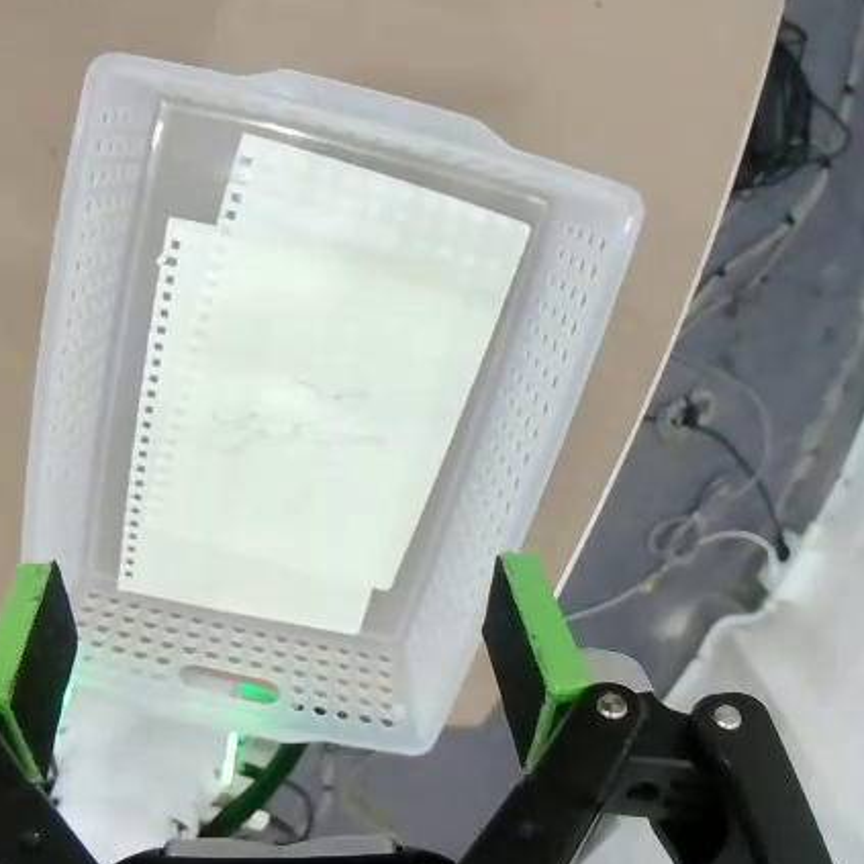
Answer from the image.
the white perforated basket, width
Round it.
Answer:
21 centimetres, roughly.
